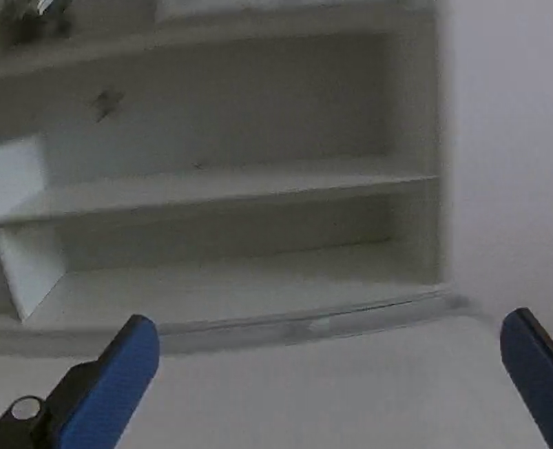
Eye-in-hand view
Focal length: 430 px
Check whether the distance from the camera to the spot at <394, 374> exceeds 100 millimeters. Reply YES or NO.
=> YES
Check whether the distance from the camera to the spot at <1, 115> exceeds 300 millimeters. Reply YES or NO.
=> YES
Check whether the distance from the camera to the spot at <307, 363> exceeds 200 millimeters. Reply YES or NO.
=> YES
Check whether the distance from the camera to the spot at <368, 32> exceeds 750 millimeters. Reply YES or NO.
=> NO
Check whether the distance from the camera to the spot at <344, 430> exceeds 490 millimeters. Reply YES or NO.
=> NO
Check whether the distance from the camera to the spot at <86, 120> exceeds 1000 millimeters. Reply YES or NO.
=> NO
